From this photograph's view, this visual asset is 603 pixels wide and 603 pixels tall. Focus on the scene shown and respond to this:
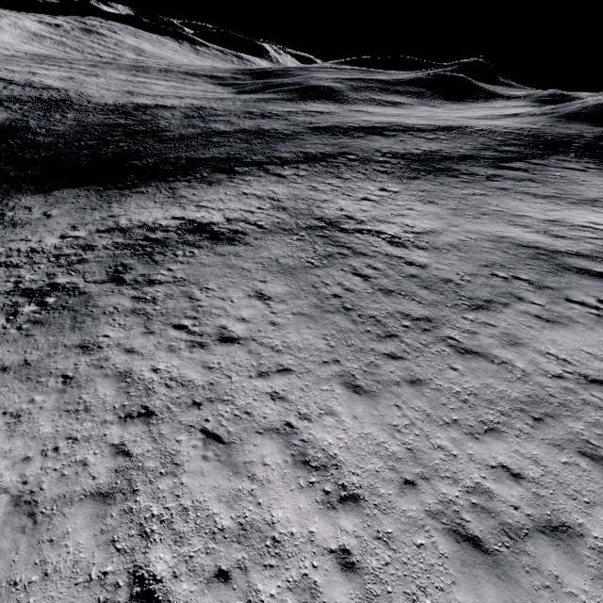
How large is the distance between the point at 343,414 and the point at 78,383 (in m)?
8.48

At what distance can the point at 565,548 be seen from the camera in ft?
18.6

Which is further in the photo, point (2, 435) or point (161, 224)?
point (161, 224)

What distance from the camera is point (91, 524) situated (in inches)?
247

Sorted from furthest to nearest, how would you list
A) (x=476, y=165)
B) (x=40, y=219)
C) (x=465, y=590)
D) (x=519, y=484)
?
(x=476, y=165)
(x=40, y=219)
(x=519, y=484)
(x=465, y=590)

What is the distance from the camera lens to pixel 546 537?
583cm

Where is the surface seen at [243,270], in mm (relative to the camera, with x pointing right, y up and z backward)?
(-3025, 1599, -15742)

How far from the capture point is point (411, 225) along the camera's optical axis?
1967 cm

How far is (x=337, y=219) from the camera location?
69.2 ft

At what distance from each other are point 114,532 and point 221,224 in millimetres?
18643

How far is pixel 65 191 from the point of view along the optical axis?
3316 cm

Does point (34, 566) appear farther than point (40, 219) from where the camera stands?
No

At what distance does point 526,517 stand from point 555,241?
16923 millimetres

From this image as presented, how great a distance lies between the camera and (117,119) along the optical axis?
177ft

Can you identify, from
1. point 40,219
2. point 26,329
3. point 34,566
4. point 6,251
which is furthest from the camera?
point 40,219

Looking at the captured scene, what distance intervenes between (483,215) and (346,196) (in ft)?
33.6

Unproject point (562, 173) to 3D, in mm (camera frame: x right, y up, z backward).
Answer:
(24680, 12094, -28562)

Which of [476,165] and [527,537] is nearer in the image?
[527,537]

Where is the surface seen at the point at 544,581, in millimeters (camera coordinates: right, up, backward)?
(4265, -4928, -5301)

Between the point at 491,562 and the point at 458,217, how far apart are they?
19969 mm

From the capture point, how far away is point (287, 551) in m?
5.75

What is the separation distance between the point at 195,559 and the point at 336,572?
2.65 meters

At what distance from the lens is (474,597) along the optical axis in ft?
16.9
